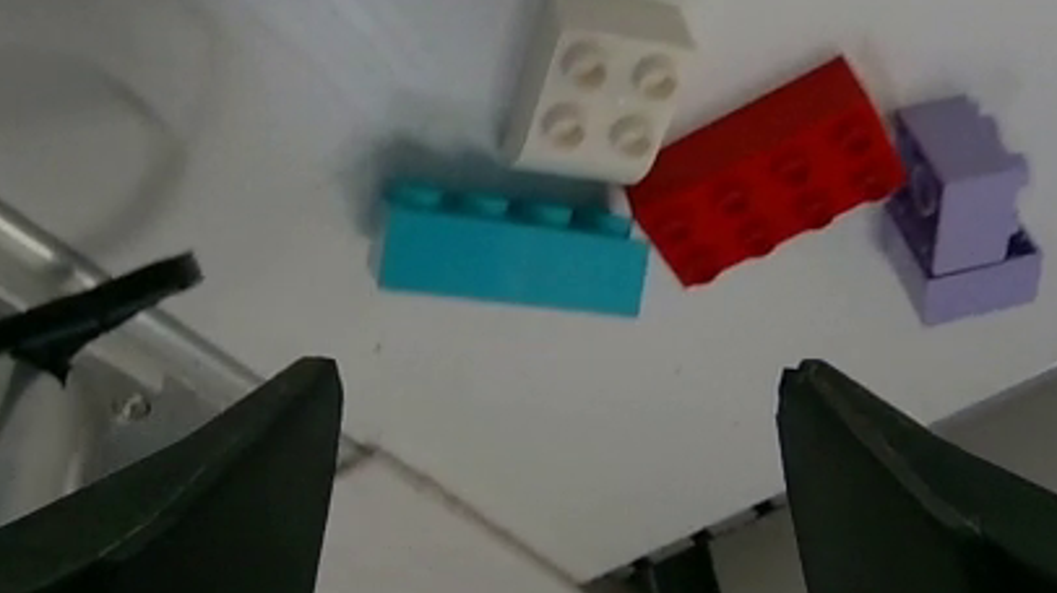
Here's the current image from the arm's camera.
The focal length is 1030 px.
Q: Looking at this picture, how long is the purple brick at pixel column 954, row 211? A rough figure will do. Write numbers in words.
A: Two inches
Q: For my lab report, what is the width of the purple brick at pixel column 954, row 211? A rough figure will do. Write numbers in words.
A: One inch
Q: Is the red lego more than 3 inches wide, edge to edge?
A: Nope
